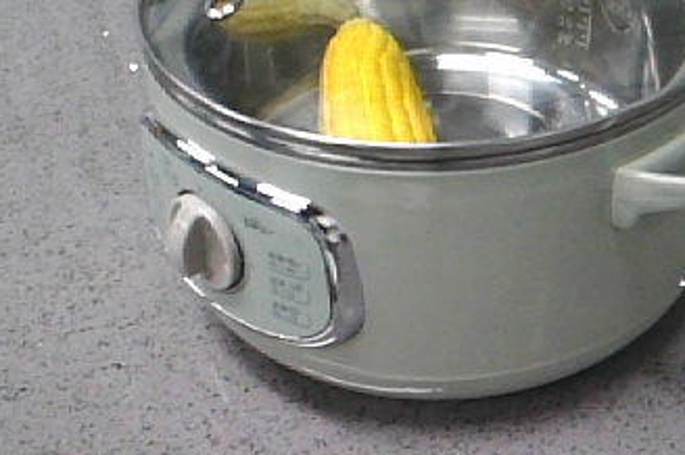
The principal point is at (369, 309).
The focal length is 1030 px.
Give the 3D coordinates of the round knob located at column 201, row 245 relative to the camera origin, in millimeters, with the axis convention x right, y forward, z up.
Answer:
(-63, 385, 24)
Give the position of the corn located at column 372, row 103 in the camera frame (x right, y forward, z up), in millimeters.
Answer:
(2, 436, 88)
